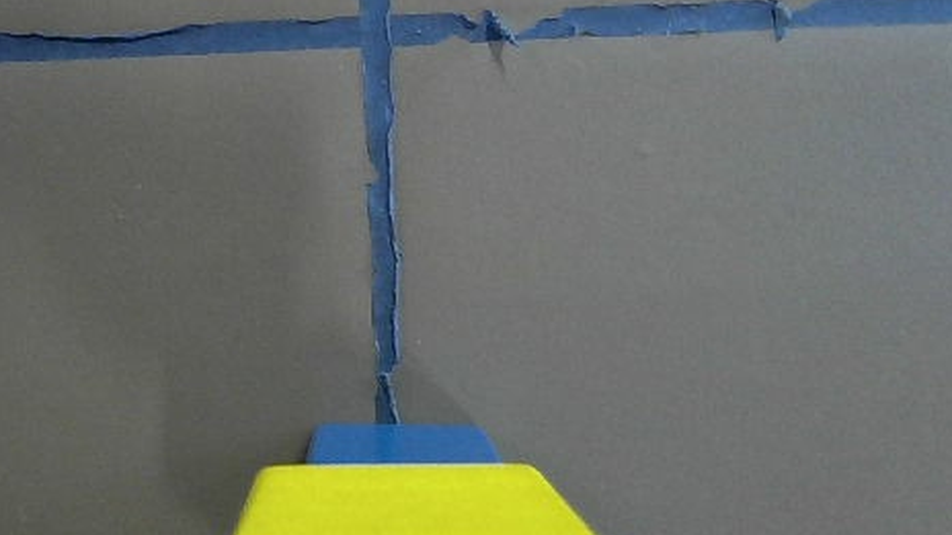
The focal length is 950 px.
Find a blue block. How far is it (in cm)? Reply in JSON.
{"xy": [335, 443], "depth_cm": 26.5}
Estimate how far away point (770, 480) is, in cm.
28.2
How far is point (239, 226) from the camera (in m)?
0.292
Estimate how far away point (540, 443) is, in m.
0.284
